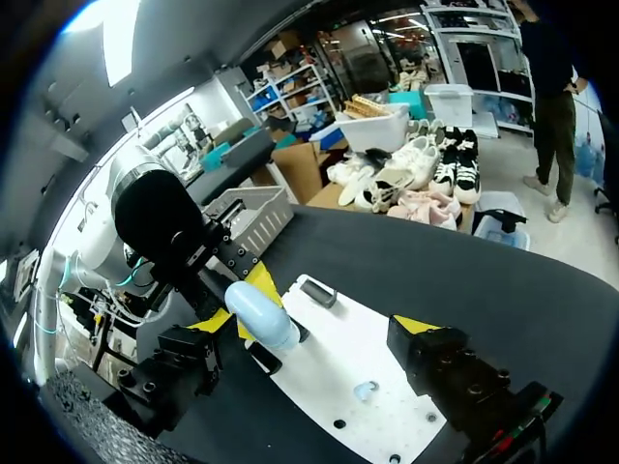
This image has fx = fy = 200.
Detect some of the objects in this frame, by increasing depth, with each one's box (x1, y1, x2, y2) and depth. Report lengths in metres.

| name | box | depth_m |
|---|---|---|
| light blue plastic piece | [224, 281, 300, 350] | 0.112 |
| light blue plastic piece | [354, 381, 378, 402] | 0.158 |
| white board | [271, 275, 446, 464] | 0.228 |
| gray plastic crate | [202, 187, 293, 257] | 0.432 |
| black sneaker | [454, 130, 481, 204] | 0.542 |
| black sneaker | [428, 144, 458, 196] | 0.618 |
| white sneaker | [355, 167, 415, 213] | 0.678 |
| white sneaker | [409, 146, 440, 190] | 0.703 |
| white plastic bin | [425, 84, 474, 128] | 0.748 |
| white plastic bin | [334, 103, 409, 153] | 0.922 |
| teal plastic bin | [389, 91, 427, 120] | 0.923 |
| cardboard box | [286, 95, 307, 108] | 3.176 |

